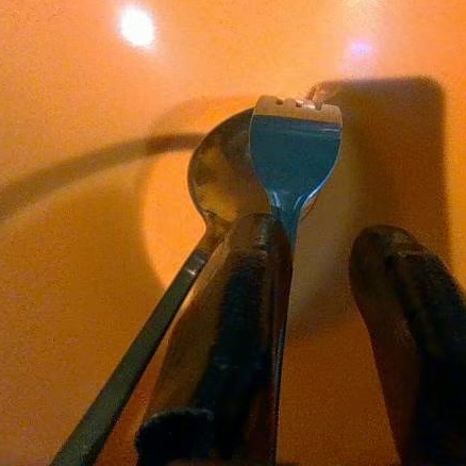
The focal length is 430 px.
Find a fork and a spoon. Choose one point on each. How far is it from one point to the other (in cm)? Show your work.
Fork: at (294, 151), depth ≈ 12.9 cm
Spoon: at (214, 184), depth ≈ 14.1 cm
Difference across the image ≈ 2.7 cm
Depth difference = 14.1 - 12.9 = 1.2 cm
Total distance = sqrt(difference across the image^2 + depth difference^2) = sqrt(2.7^2 + 1.2^2) = 3.0 cm
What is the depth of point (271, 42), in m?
0.139
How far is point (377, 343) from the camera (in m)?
0.082
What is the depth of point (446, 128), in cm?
12.7
